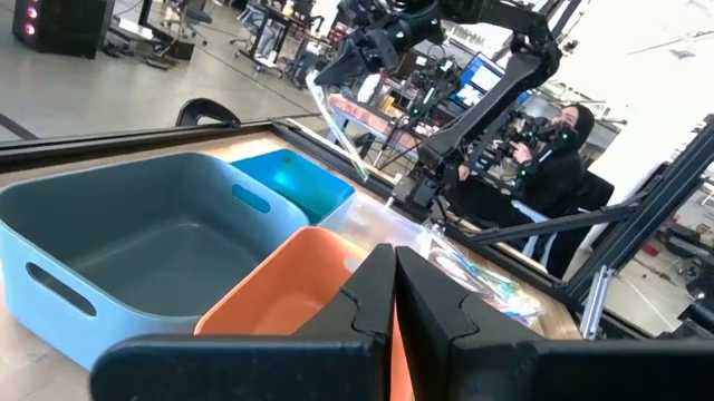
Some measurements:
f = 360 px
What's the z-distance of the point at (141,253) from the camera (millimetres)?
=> 323 millimetres
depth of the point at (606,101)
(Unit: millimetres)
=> 4120 millimetres
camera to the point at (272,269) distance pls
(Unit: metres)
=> 0.292 metres
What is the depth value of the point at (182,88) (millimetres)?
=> 3570 millimetres
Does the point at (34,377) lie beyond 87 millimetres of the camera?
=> yes
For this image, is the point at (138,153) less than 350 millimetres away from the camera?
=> no
